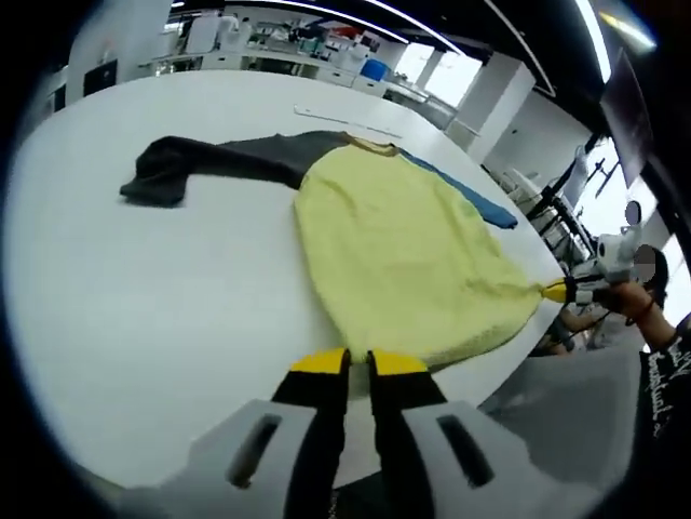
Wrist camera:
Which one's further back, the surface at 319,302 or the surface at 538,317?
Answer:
The surface at 538,317 is deeper.
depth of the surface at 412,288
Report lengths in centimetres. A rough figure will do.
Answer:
I'd estimate 21 centimeters.
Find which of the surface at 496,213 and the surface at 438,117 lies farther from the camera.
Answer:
the surface at 438,117
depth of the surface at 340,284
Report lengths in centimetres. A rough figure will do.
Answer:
18 centimeters, roughly.
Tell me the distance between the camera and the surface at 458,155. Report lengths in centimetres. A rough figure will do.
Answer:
Its depth is about 74 centimeters.
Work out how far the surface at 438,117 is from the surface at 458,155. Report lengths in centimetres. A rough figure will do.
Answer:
Looks like 215 centimeters.
